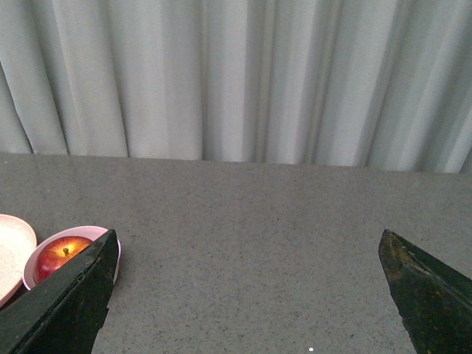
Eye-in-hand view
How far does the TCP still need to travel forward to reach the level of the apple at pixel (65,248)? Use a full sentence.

The apple at pixel (65,248) lies ahead of the gripper tips, along the gripper axis, by 22.0 cm.

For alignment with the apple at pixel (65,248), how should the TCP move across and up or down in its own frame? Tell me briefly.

The gripper should go 20.2 cm left and 22.3 cm down.

